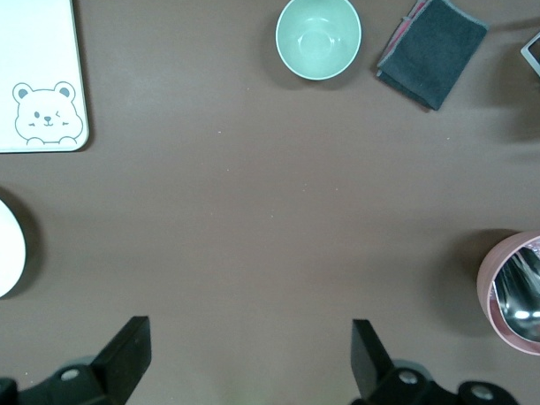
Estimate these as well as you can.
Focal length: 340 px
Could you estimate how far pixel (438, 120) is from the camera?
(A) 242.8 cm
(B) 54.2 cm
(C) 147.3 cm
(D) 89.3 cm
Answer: B
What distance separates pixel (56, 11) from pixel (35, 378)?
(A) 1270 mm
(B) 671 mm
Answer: B
